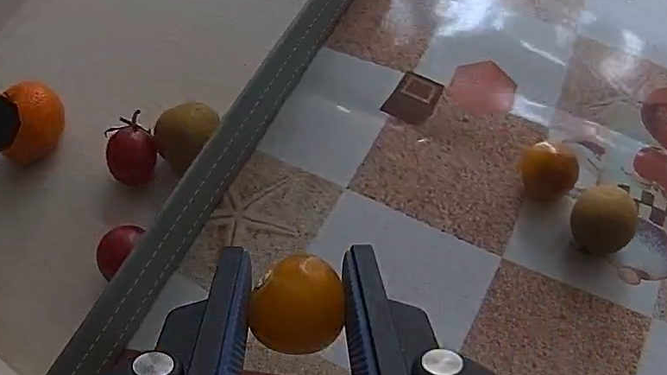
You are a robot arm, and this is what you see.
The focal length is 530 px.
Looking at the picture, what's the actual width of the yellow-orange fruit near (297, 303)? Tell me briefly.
The yellow-orange fruit near (297, 303) measures 22 millimeters across.

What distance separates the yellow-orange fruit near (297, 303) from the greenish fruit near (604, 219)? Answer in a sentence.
In the real scene, the yellow-orange fruit near (297, 303) and the greenish fruit near (604, 219) are separated by 122 millimeters, point to point.

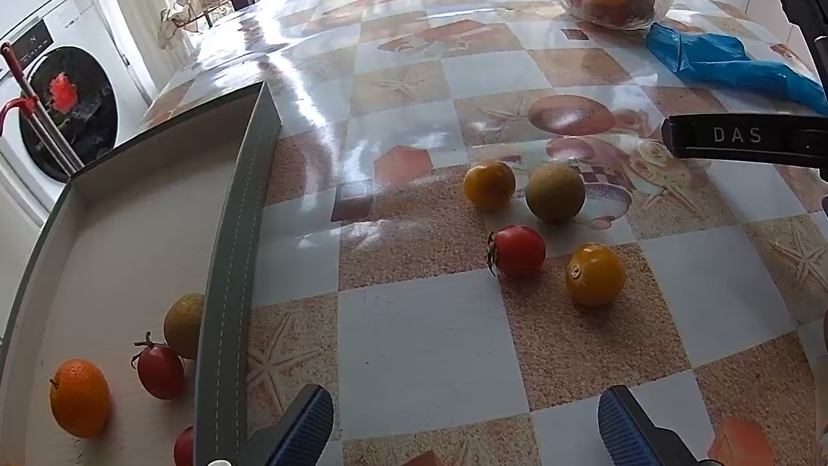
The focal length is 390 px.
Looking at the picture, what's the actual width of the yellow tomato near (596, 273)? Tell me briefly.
The yellow tomato near (596, 273) measures 23 millimeters across.

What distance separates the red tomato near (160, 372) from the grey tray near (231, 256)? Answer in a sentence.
In the real scene, the red tomato near (160, 372) and the grey tray near (231, 256) are separated by 57 millimeters, point to point.

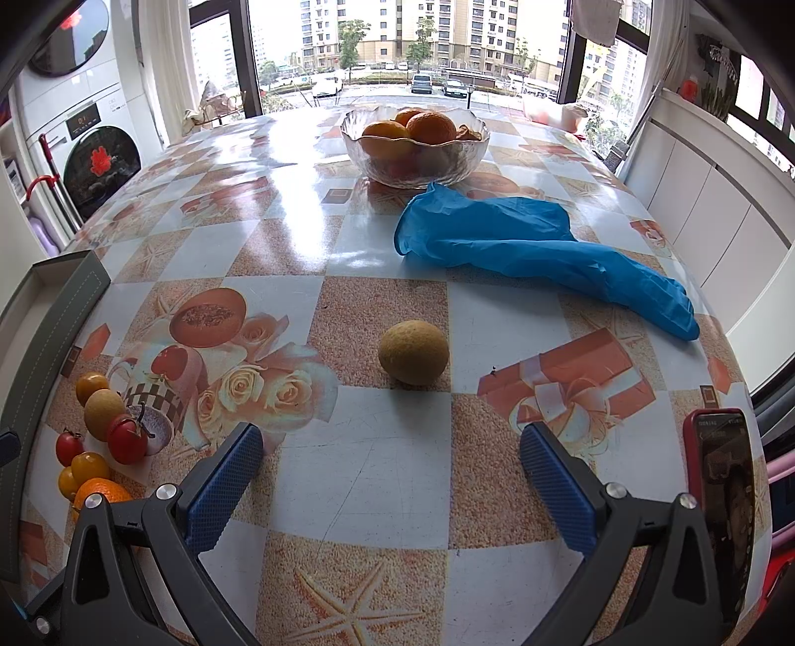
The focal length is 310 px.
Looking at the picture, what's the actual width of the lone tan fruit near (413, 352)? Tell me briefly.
The lone tan fruit near (413, 352) measures 27 millimeters across.

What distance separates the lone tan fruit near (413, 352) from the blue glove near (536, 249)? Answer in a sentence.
In the real scene, the lone tan fruit near (413, 352) and the blue glove near (536, 249) are separated by 92 millimeters, point to point.

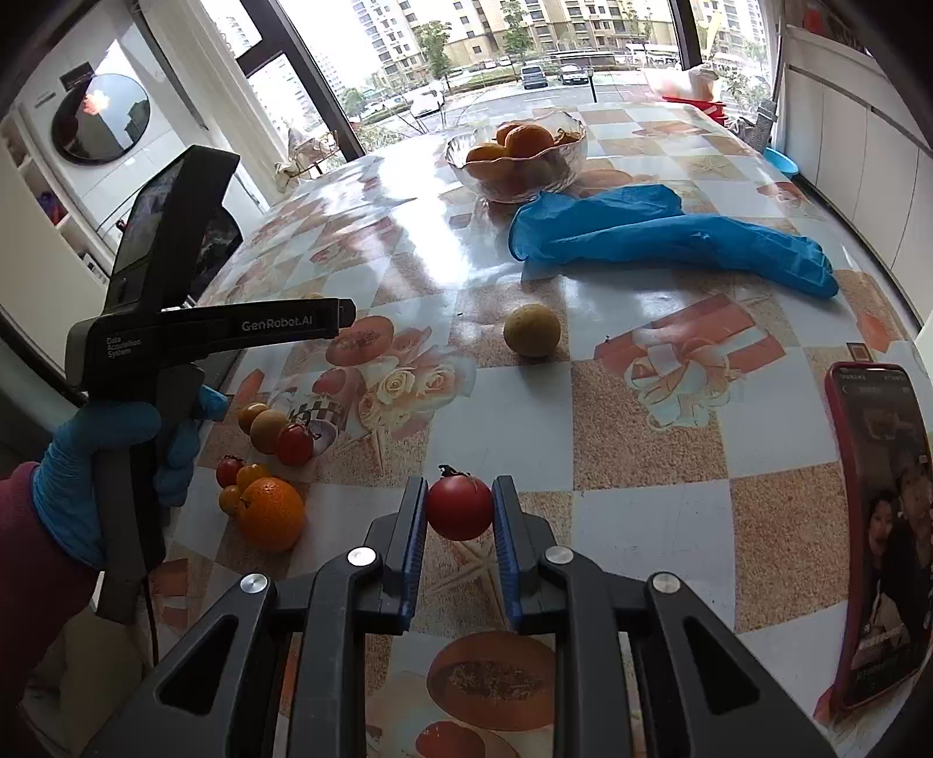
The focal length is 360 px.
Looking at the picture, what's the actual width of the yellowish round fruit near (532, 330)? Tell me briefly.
The yellowish round fruit near (532, 330) measures 27 millimeters across.

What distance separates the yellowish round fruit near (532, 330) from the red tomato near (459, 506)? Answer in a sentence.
In the real scene, the yellowish round fruit near (532, 330) and the red tomato near (459, 506) are separated by 88 millimeters, point to point.

